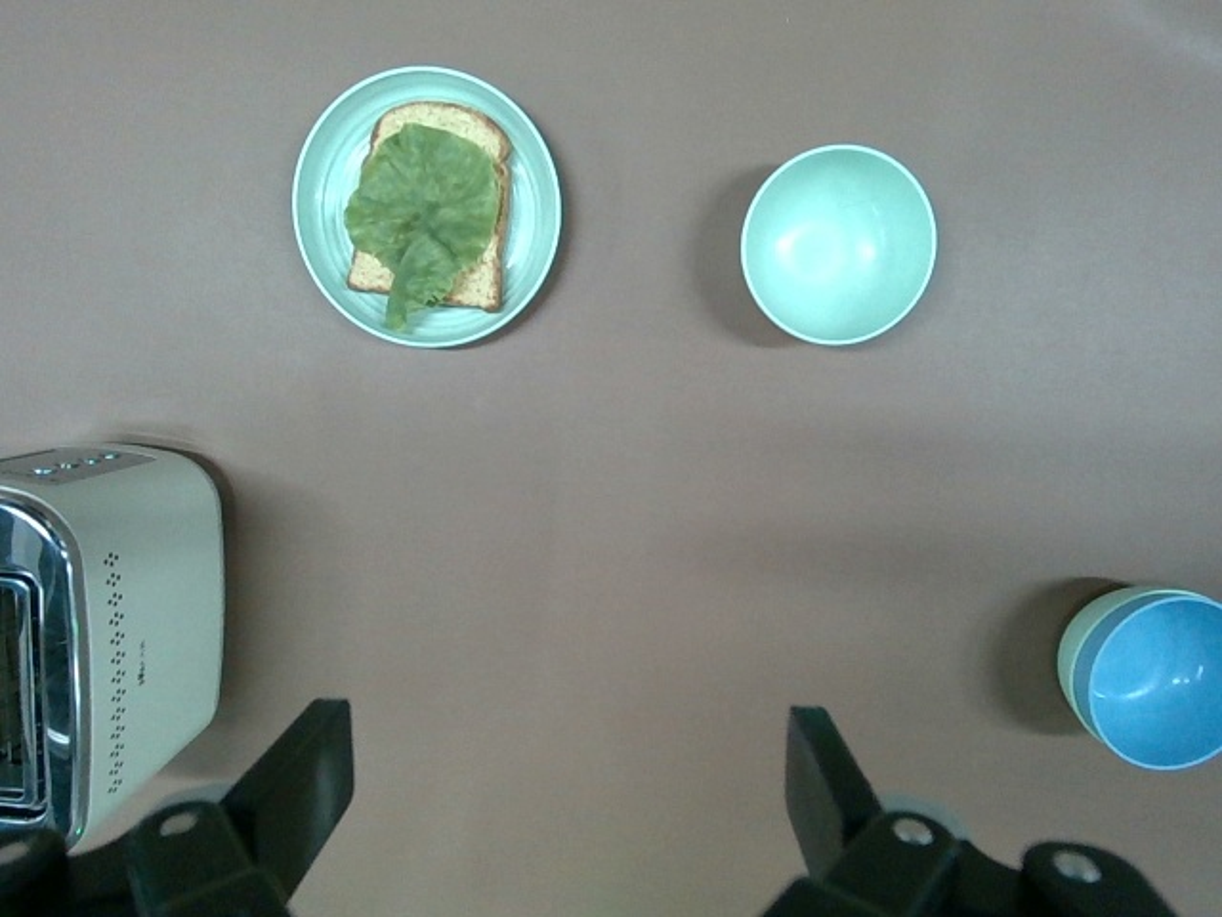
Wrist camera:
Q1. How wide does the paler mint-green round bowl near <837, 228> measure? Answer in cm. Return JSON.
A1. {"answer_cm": 13.4}

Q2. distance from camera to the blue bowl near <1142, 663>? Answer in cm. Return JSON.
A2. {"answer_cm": 58.9}

